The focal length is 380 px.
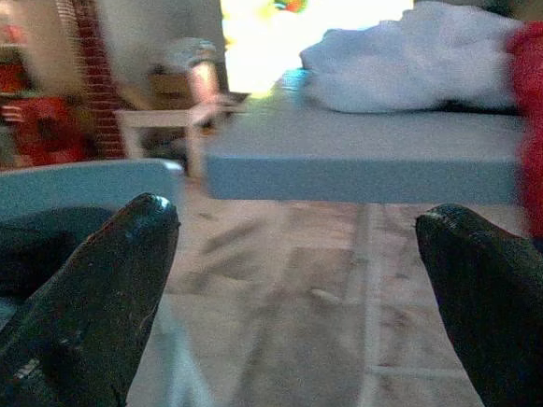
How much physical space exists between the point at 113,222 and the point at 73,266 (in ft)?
0.05

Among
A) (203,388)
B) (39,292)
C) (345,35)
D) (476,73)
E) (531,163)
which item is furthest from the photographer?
(203,388)

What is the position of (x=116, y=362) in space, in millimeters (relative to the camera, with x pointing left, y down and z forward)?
(28, 29, 68)

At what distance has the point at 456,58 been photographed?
1.336ft

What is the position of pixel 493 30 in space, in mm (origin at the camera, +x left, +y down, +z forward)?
(-248, -194, 419)

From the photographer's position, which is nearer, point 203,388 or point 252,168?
point 252,168

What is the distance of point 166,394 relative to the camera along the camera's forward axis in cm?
61.7

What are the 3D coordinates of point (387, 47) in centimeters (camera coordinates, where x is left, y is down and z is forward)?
(-13.7, -18.5, 44.3)

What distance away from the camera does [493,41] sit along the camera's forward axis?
0.41 m

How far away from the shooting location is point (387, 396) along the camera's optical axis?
90.7 cm

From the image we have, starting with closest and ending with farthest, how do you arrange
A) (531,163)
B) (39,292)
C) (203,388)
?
(39,292) < (531,163) < (203,388)

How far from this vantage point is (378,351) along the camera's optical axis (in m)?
1.02

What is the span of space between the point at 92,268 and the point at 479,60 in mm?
454

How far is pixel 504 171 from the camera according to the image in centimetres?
29.4

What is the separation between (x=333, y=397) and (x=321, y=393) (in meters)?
0.03

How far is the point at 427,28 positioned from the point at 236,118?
242 millimetres

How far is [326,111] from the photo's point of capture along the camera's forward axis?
1.458 ft

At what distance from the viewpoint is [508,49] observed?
1.350ft

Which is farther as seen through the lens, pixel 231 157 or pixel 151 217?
pixel 231 157

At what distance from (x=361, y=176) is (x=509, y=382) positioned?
25.5cm

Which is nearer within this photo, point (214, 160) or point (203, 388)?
point (214, 160)

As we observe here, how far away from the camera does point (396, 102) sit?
1.410 ft

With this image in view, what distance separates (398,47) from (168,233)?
42.6 centimetres
